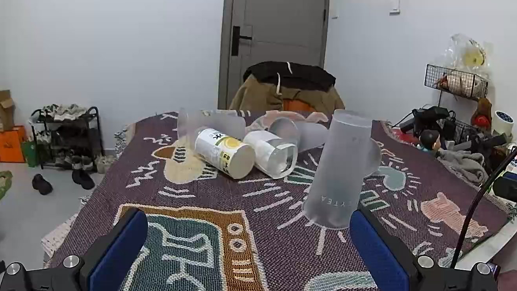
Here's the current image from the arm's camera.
If the box drawn around the white printed cup at (224, 150) is expanded until it covers the tall frosted plastic cup at (338, 168) too, which vertical edge of the box stays where it was, the left or right one?
left

If you cut the photo vertically between the tall frosted plastic cup at (338, 168) and the white printed cup at (224, 150), would the white printed cup at (224, 150) be on the right-hand piece?
no

